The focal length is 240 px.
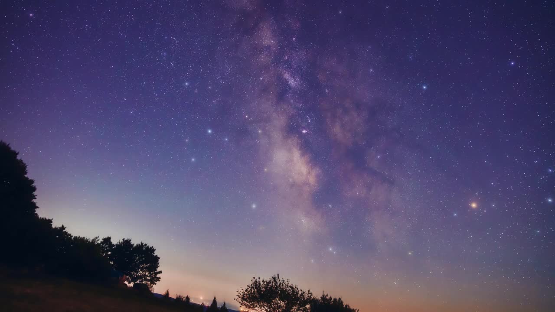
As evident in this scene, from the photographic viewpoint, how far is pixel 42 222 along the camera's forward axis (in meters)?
27.5

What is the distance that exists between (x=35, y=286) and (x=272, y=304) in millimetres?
32398

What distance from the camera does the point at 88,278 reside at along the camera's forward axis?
26.5 m

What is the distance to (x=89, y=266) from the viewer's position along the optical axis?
2686cm

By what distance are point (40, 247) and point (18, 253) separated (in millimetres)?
2059

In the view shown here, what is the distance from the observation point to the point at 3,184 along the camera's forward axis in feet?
98.2

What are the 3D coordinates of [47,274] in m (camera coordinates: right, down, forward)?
(-21.01, 10.89, 22.41)

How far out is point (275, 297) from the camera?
1614 inches

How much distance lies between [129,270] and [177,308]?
29311mm

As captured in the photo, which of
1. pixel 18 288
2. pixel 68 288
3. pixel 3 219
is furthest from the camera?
pixel 3 219

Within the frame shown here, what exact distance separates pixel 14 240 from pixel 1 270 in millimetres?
5693

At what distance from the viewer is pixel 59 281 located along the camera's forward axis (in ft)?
71.0

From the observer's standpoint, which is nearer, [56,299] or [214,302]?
[56,299]

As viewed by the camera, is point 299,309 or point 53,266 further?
point 299,309

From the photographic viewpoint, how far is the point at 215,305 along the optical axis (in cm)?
3553

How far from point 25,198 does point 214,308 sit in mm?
28361

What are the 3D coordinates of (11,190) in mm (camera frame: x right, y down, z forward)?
(-32572, 4267, 29938)

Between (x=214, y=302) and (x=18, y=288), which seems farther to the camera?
(x=214, y=302)

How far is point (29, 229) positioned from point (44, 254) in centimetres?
298

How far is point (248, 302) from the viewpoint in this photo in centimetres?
4259

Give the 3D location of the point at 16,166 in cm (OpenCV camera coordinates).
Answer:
(-3297, 134, 3091)

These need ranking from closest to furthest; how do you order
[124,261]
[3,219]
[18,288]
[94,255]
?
[18,288] → [3,219] → [94,255] → [124,261]

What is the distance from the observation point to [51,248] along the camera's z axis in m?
26.2
